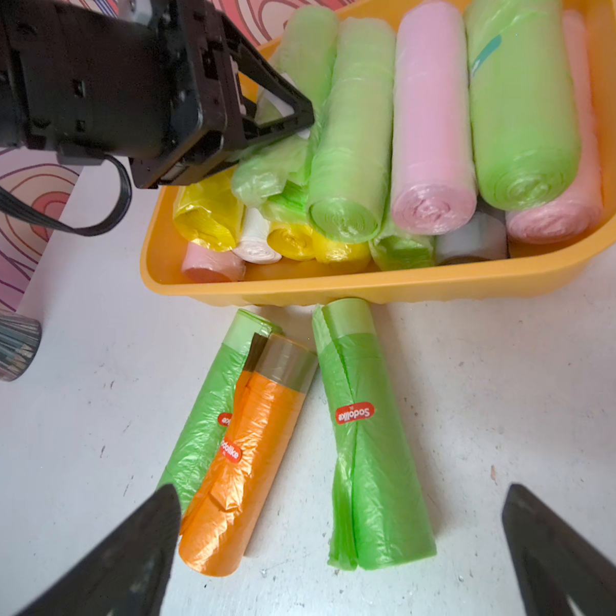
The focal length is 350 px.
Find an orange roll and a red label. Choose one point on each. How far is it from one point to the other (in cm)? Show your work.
Orange roll: pixel (228, 501), depth: about 22.8 cm
Red label: pixel (358, 411), depth: about 20.7 cm
Offset across the image: about 10.4 cm
Depth offset = 22.8 - 20.7 = 2.1 cm
Total distance = sqrt(offset across the image^2 + depth offset^2) = sqrt(10.4^2 + 2.1^2) = 10.6 cm
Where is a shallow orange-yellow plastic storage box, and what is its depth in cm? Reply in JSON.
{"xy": [543, 268], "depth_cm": 15.9}
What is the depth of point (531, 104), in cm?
17.1
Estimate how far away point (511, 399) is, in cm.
21.1
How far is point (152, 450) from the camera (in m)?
0.32
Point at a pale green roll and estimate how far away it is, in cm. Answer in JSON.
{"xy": [351, 163], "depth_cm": 20.7}
